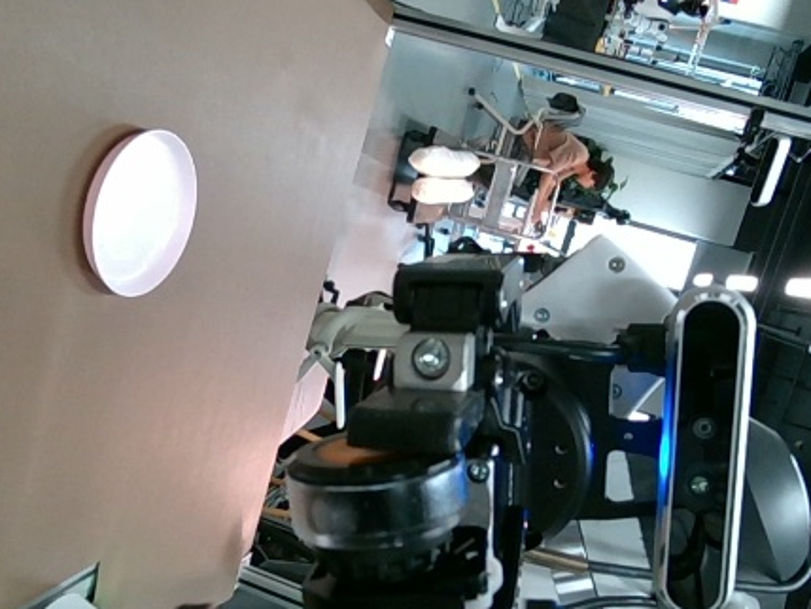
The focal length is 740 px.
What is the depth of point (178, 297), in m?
0.98
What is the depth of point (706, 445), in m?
0.28
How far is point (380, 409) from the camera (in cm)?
20.5
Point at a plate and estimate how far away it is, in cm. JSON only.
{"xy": [140, 203], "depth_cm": 81.5}
